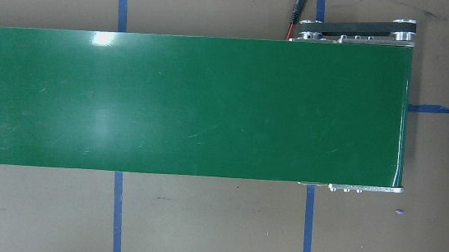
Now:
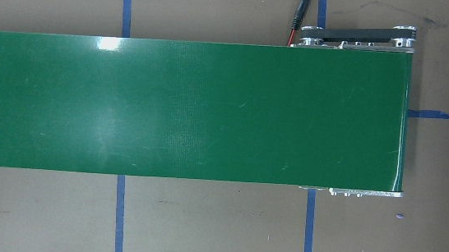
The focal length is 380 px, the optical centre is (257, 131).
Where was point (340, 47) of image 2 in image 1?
[340, 41]
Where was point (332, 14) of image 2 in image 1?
[331, 7]
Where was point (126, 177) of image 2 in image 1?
[123, 174]
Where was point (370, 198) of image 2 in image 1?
[370, 193]
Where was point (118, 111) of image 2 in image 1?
[115, 107]
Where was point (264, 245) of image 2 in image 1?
[263, 241]
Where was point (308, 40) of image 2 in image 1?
[307, 34]
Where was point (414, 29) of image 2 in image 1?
[414, 23]
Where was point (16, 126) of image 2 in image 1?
[11, 122]
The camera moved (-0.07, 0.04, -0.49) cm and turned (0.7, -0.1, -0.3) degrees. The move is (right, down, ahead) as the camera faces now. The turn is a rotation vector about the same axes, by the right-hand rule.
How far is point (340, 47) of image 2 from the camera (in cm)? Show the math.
In image 1: (340, 41)
Lens distortion: small
Without the rotation = (340, 41) rotated by (-0.7, 0.1, 0.3) degrees = (341, 46)
Shift in x = 341 − 340 = 1 px, too small to triangulate
Depth by eye ≈ 40.5 cm
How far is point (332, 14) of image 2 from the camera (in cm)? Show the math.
In image 1: (331, 7)
Lens distortion: small
Without the rotation = (331, 7) rotated by (-0.7, 0.1, 0.3) degrees = (332, 12)
Shift in y = 12 − 14 = -2 px, too small to triangulate
Depth by eye ≈ 46.7 cm
